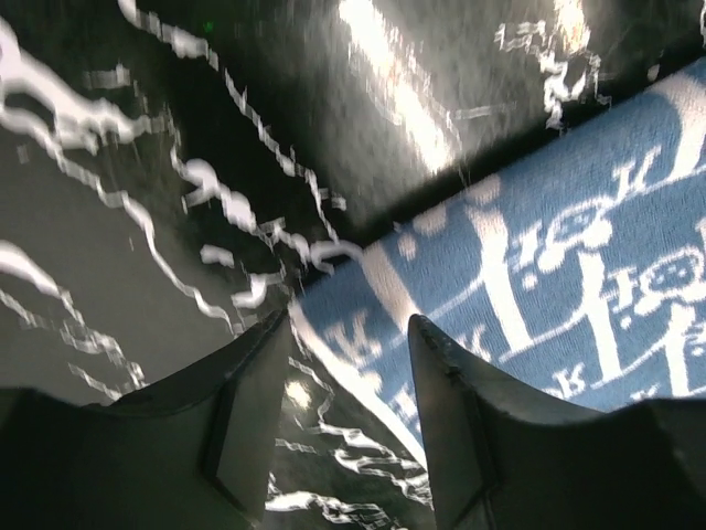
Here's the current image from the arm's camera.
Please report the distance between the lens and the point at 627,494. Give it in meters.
0.037 m
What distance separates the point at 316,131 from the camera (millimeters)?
137 mm
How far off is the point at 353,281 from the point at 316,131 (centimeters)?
5.3 cm
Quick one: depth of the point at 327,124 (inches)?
5.4 in
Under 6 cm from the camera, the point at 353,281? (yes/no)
no
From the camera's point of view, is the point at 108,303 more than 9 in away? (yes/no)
no
